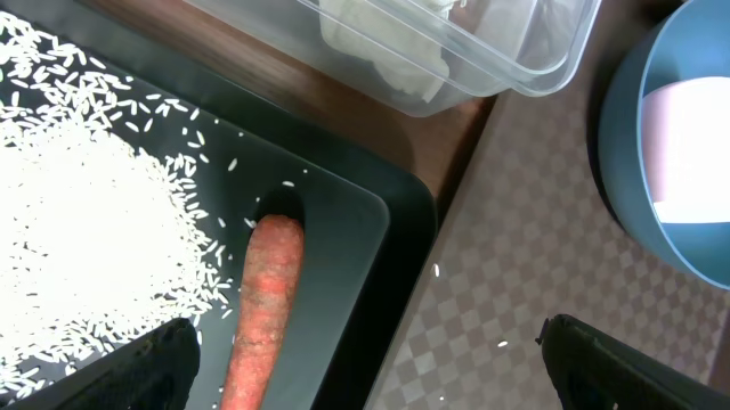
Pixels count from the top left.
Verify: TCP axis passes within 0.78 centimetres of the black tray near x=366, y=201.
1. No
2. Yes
1. No
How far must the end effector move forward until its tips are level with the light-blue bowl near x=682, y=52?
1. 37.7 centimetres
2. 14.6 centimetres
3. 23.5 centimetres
3. 23.5 centimetres
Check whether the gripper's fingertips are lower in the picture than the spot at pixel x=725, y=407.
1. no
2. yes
1. no
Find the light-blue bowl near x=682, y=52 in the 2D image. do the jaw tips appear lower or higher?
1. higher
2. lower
2. lower
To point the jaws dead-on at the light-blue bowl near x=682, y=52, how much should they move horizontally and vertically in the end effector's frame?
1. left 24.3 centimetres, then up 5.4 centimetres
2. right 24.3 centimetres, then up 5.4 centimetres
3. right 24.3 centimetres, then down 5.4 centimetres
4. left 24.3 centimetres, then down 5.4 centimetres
2. right 24.3 centimetres, then up 5.4 centimetres
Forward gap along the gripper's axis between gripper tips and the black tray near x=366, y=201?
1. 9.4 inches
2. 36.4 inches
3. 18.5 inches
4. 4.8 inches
4. 4.8 inches
